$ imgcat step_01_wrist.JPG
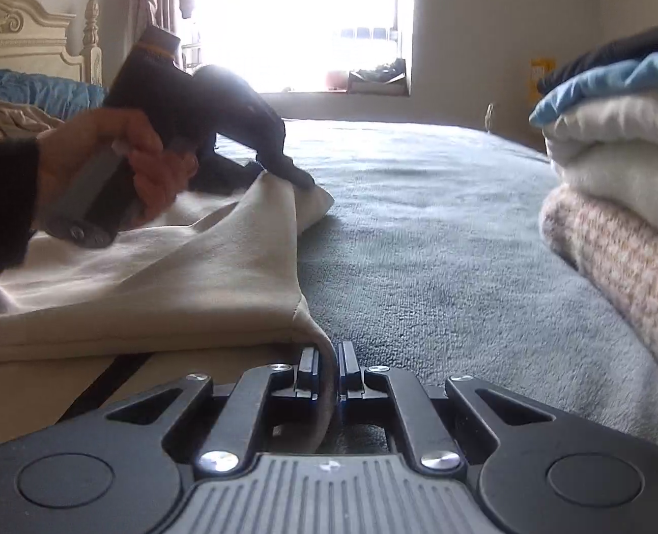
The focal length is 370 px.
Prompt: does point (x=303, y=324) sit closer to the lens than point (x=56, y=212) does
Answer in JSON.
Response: {"value": true}

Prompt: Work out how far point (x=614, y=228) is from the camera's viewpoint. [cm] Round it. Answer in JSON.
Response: {"value_cm": 20}

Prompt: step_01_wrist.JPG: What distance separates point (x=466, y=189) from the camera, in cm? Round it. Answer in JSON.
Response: {"value_cm": 45}

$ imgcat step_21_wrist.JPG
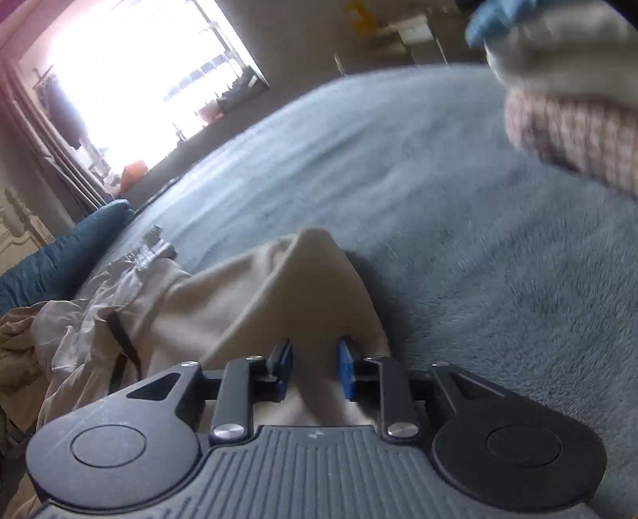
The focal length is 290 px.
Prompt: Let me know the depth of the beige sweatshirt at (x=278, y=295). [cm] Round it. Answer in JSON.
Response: {"value_cm": 17}

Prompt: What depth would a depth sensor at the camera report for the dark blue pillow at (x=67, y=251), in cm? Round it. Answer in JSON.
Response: {"value_cm": 87}

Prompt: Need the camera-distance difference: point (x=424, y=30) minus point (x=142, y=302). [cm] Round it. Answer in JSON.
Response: {"value_cm": 73}

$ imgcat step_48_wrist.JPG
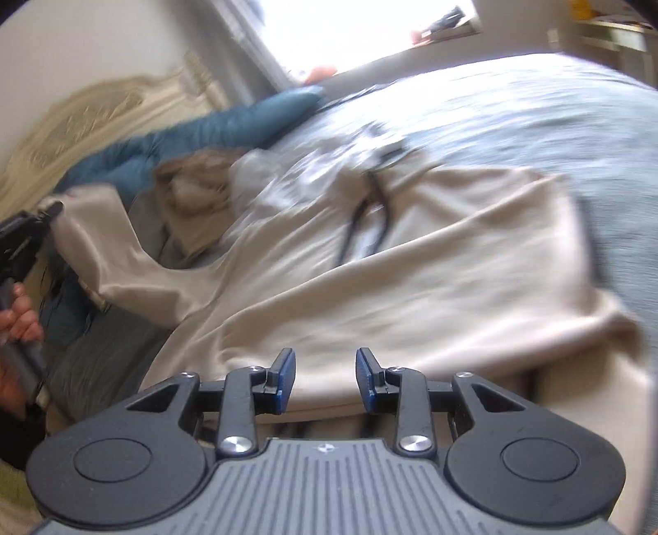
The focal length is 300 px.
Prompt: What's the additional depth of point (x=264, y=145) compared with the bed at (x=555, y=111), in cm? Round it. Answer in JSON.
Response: {"value_cm": 76}

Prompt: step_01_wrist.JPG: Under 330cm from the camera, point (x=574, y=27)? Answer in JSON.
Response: {"value": true}

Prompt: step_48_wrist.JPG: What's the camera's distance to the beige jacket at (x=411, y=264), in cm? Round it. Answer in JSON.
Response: {"value_cm": 28}

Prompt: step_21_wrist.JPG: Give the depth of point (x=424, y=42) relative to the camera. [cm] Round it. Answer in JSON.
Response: {"value_cm": 108}

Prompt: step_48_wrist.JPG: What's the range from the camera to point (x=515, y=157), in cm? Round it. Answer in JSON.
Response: {"value_cm": 35}

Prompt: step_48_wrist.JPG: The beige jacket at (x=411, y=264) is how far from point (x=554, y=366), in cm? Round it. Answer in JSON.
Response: {"value_cm": 16}

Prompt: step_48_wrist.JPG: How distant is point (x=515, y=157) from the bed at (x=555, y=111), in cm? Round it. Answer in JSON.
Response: {"value_cm": 22}

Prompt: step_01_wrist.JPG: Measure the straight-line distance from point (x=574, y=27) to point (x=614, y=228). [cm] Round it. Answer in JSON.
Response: {"value_cm": 226}

